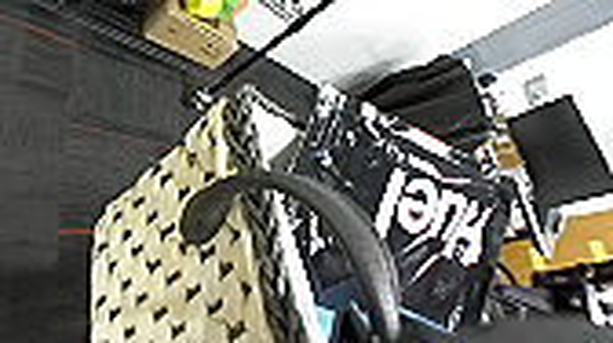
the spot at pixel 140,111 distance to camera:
1.19 m
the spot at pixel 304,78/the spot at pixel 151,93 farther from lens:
The spot at pixel 304,78
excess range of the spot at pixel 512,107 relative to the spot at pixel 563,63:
0.40 m
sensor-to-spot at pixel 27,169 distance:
0.87 m
